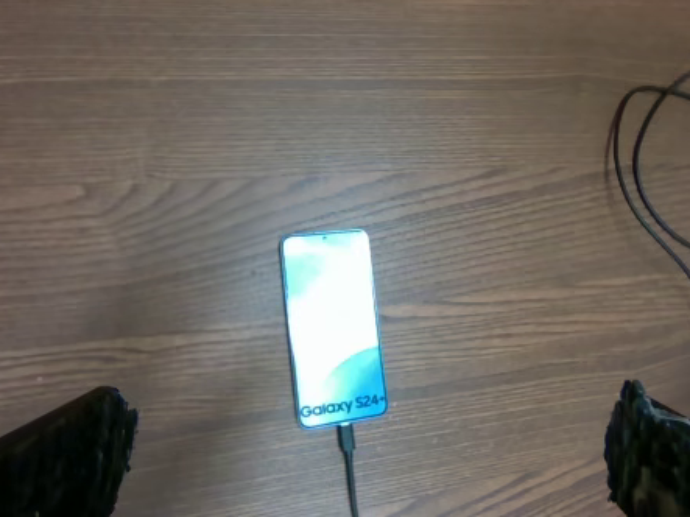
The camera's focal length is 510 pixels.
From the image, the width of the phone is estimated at 2.9 inches.
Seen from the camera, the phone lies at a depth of 16.7 inches.
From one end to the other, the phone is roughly 6.2 inches.
